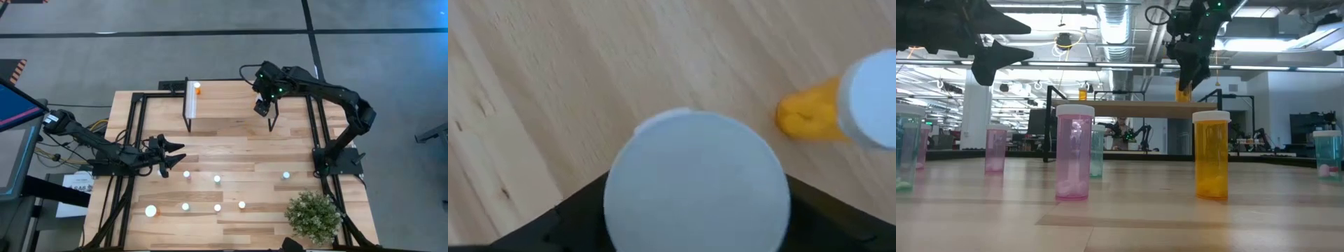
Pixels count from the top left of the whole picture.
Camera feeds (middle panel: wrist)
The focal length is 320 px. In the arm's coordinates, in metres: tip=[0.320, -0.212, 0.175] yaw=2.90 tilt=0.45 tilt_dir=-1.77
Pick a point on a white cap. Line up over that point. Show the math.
White cap: pixel (696, 202)
Spot straight below the gripper: (691, 179)
Error right in the picture ~ -0.001 m
Error up in the picture ~ -0.002 m
Picture right, in the arm's axes = (cos(yaw), sin(yaw)) = (cos(2.90), sin(2.90)) = (-0.971, 0.239)
Picture up, in the arm's axes = (-sin(yaw), cos(yaw)) = (-0.239, -0.971)
Move = error right * picture right + error up * picture up = -0.001 * (-0.971, 0.239) + (-0.002) * (-0.239, -0.971) = (0.001, 0.002) m
New position = tip + move = (0.320, -0.212) + (0.001, 0.002) = (0.321, -0.210) m
Distance to move = sqrt(0.001**2 + 0.002**2) = 0.002 m
Lined up before moving (within 0.02 m)? 0.002 < 0.02, so yes
